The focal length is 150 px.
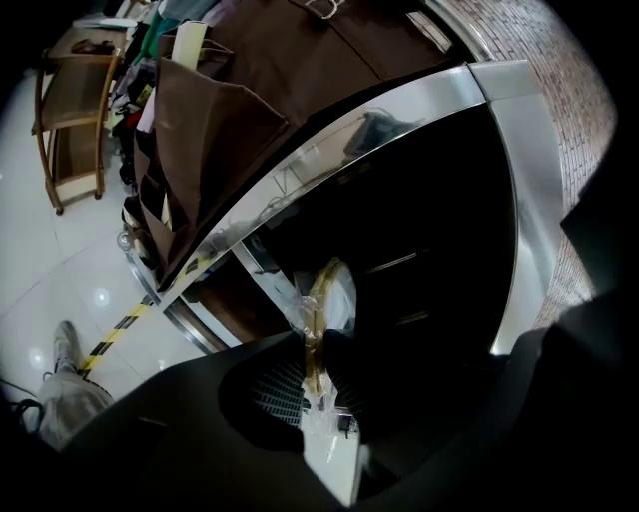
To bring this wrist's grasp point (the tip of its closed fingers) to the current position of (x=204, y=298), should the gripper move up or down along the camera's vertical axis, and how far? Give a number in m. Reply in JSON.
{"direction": "down", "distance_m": 0.062}

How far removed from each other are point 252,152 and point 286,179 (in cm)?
5.2

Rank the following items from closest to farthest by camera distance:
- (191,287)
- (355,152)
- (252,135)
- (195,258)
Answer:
(355,152) → (252,135) → (195,258) → (191,287)

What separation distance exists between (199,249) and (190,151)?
0.299 feet

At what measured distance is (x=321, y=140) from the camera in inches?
2.60

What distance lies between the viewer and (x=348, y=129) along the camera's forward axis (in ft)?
0.201

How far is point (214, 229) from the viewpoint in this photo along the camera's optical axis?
0.112m

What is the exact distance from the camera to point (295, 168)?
77 millimetres

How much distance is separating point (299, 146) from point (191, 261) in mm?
169

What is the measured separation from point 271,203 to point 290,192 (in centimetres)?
1.5

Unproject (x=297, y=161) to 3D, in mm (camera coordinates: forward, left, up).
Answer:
(74, 11, 50)

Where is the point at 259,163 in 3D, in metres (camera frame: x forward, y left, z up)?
(0.107, 0.046, 0.073)

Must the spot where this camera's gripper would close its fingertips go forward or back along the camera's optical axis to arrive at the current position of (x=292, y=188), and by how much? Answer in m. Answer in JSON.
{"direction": "back", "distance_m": 0.026}

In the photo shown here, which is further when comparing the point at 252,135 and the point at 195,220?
the point at 195,220

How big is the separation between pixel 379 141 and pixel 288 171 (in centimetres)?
5.2

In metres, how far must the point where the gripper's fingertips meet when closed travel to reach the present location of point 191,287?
0.375

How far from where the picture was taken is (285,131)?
3.51 inches

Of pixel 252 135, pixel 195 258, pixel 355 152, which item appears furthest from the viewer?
pixel 195 258

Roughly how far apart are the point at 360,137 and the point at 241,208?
0.086m

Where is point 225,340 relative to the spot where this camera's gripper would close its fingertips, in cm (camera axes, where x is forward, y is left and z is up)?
(23.0, 25.7, -18.4)

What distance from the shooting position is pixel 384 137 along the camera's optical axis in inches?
2.41

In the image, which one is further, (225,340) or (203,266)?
(225,340)

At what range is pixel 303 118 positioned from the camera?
0.082 meters

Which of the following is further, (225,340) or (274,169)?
(225,340)

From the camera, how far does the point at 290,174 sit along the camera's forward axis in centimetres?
7.9

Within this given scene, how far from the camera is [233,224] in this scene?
0.106 m

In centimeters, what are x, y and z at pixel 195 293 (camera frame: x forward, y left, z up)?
(30.9, 30.2, -9.9)
